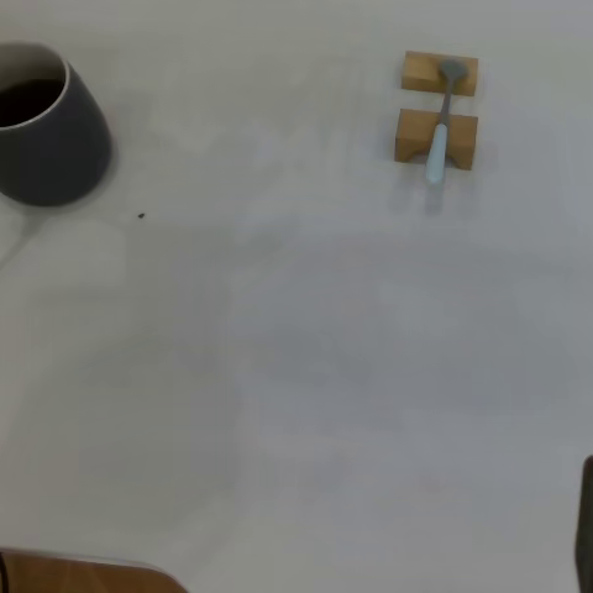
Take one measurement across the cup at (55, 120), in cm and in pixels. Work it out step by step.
Actual size: about 10.5 cm
Edge pixels: (55, 52), (55, 205)
Apparent size = 205 - 52 = 153 px
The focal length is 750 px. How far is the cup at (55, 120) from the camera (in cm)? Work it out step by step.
Distance = focal length * actual size / apparent size = 750 * 10.5 / 153 = 51.5 cm
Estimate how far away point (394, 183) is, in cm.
57.6
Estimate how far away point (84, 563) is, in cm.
43.8
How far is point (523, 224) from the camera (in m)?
0.562
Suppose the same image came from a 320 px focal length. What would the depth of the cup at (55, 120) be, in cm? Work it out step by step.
Distance = focal length * actual size / apparent size = 320 * 10.5 / 153 = 22.0 cm
